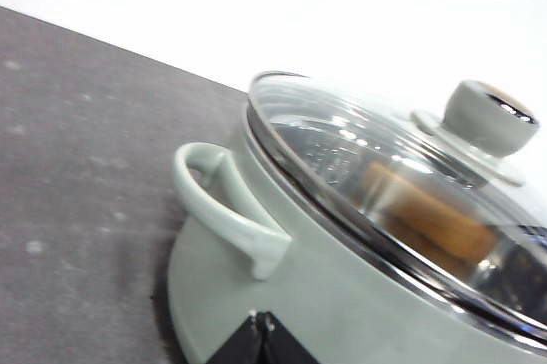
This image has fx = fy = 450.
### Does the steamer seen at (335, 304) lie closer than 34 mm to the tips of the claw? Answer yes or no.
no

